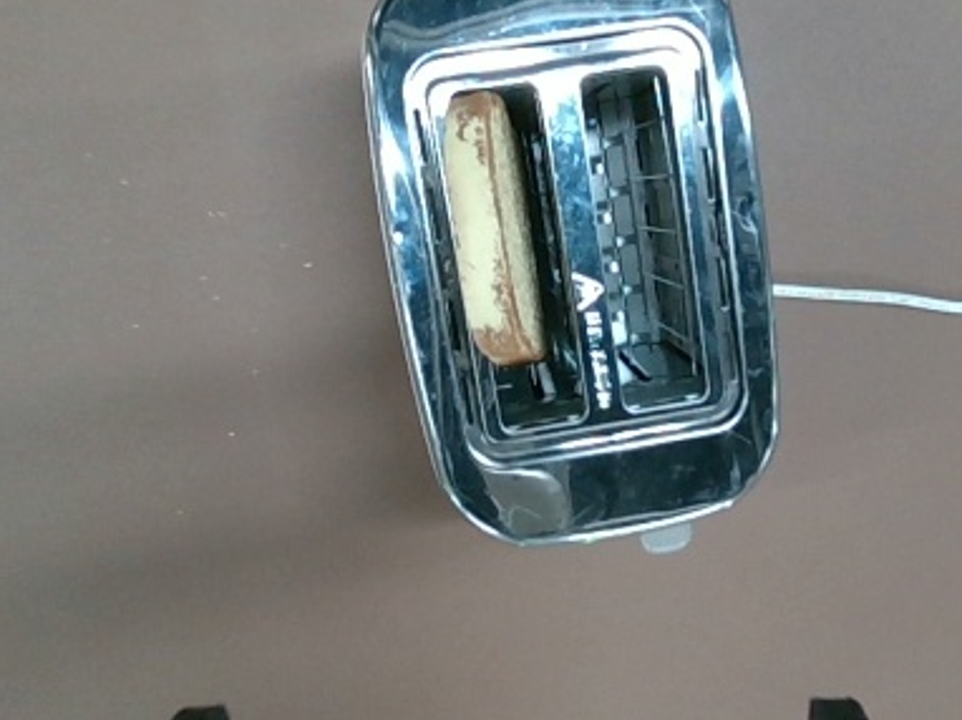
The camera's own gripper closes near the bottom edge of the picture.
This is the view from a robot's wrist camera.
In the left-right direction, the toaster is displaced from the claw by 0.5 centimeters right.
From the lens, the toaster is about 39.5 centimeters away.
